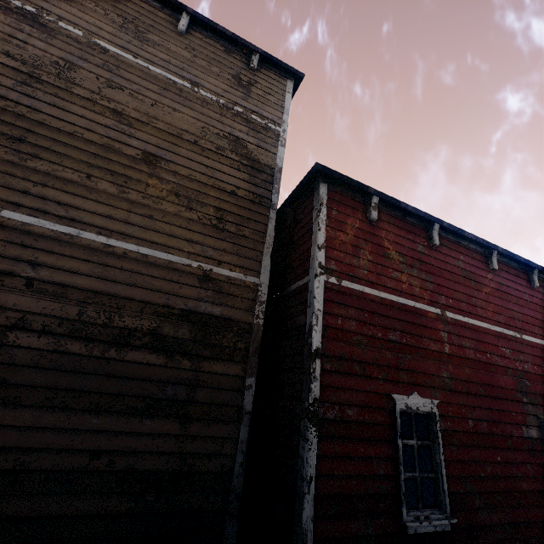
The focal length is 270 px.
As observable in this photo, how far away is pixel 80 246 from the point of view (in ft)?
13.3

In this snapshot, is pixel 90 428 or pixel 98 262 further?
pixel 98 262

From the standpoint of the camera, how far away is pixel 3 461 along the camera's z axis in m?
3.03

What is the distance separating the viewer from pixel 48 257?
12.5ft

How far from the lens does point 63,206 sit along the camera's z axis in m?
4.12

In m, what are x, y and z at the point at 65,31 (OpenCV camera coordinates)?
(-3.86, -4.50, 5.10)

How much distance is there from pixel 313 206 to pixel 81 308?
415 centimetres

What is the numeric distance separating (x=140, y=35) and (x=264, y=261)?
560 cm

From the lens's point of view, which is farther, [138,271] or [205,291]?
[205,291]

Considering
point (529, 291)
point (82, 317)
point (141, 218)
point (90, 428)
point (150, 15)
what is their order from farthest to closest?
1. point (529, 291)
2. point (150, 15)
3. point (141, 218)
4. point (82, 317)
5. point (90, 428)

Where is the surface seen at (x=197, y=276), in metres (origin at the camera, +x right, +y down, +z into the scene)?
(-1.27, 0.08, 4.63)

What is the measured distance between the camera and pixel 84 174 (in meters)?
4.41

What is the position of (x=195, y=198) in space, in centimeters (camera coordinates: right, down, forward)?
(-142, -137, 508)

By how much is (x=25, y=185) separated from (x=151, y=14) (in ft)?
16.8

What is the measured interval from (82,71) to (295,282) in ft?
18.1

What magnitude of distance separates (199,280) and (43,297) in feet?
6.82

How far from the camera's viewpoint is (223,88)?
6.30 meters

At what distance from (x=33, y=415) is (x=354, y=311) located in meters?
4.58

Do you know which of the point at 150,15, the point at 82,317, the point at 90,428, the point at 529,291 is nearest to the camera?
the point at 90,428

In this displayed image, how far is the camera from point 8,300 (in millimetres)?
3486

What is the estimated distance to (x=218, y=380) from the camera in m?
4.22

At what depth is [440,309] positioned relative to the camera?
18.1 ft

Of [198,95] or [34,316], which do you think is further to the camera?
[198,95]
